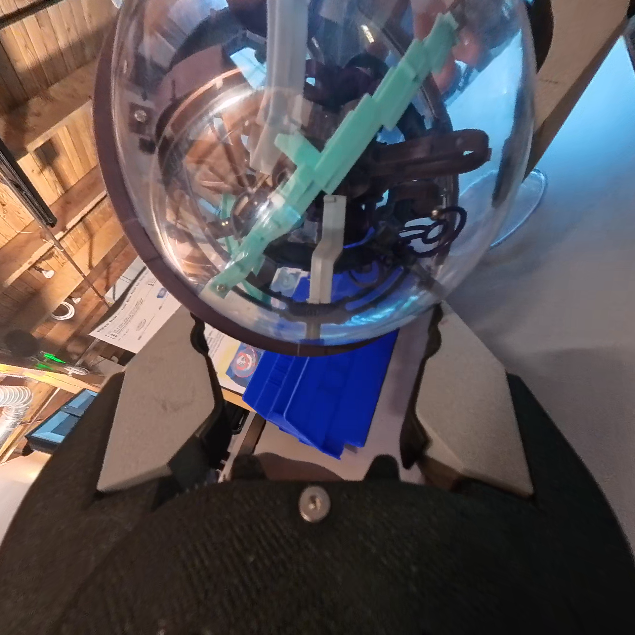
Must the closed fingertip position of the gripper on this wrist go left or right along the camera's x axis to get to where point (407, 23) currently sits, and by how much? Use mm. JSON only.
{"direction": "right", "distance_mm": 25}

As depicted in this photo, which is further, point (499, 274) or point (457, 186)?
point (499, 274)

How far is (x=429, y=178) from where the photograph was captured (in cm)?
9.3

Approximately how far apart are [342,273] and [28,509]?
95 millimetres

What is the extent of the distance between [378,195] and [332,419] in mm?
229

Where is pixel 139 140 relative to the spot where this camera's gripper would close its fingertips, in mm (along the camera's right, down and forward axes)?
(-53, -37, -73)

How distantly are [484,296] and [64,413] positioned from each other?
87.9cm

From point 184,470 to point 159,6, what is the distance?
12.1cm

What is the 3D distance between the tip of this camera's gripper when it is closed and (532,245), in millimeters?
207

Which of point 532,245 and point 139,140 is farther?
point 532,245

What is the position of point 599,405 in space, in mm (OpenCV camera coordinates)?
(152, 48, 144)

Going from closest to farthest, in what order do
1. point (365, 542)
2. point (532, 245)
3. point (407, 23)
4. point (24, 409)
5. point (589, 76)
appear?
1. point (365, 542)
2. point (407, 23)
3. point (589, 76)
4. point (532, 245)
5. point (24, 409)

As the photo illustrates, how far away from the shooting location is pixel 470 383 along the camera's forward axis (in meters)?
0.08

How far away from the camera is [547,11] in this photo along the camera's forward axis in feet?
0.32

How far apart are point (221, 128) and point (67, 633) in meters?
0.11

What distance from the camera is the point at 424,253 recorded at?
9.8 cm

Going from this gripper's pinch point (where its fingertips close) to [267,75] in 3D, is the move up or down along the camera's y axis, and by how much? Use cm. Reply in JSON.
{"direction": "up", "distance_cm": 4.9}

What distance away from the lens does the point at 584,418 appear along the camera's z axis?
146 millimetres

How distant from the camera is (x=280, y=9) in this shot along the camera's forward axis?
6.3cm

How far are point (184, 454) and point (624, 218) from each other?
0.930 ft

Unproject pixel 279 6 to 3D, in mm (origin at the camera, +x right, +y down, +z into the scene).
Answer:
(-9, -73, 63)

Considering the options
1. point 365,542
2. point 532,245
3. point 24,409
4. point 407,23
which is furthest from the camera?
point 24,409

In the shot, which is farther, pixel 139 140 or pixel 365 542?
pixel 139 140

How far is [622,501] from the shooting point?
0.12 m

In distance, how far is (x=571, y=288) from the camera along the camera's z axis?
186 millimetres

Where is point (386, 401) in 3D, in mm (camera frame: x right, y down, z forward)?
(75, 91, 289)

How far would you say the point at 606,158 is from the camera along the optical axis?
0.21 meters
